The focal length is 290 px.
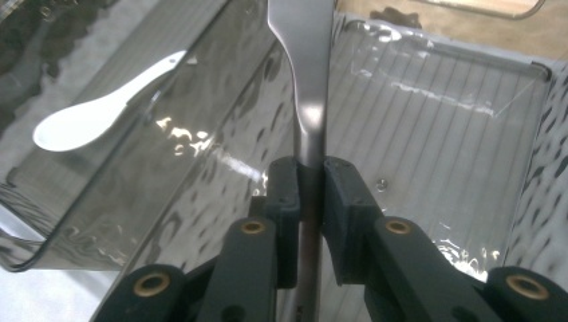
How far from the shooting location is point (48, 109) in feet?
0.79

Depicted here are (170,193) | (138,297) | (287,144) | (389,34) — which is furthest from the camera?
(389,34)

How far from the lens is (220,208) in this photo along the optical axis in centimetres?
19.9

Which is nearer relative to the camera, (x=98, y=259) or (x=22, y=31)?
(x=98, y=259)

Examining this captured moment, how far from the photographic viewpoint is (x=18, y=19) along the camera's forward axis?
203 millimetres

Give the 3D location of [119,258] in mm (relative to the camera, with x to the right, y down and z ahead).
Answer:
(-96, 57, 169)

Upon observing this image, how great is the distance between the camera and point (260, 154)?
210 mm

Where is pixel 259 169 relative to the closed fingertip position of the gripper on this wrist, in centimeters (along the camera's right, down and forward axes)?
(-2.6, 0.0, 9.4)

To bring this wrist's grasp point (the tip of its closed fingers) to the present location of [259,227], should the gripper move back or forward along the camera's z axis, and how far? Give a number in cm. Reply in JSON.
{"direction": "back", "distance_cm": 4.6}

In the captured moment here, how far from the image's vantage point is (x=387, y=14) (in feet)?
0.74

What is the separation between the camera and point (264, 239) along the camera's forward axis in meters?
0.06

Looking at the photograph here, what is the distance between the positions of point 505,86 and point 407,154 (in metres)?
0.09

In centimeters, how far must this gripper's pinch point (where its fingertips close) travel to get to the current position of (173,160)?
9.9

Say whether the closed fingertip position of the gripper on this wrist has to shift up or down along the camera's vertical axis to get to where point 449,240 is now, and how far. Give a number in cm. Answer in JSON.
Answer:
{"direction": "down", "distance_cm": 4.0}

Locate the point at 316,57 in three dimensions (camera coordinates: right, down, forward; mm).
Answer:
(10, -31, 86)

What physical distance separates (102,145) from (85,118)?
24 millimetres

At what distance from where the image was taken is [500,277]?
0.179 feet

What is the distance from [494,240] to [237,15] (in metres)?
0.20

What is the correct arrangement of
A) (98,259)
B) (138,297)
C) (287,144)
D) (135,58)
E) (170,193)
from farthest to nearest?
(135,58) > (287,144) > (170,193) > (98,259) > (138,297)

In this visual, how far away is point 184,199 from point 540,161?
0.22 metres

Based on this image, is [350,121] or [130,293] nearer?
[130,293]

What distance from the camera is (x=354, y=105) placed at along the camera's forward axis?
0.695ft

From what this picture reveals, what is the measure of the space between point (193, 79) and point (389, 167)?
13.3 centimetres

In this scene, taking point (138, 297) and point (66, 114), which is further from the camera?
point (66, 114)

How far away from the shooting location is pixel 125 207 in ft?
0.51

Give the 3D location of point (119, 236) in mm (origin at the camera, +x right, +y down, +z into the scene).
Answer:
(-91, 42, 162)

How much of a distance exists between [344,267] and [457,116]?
0.17 m
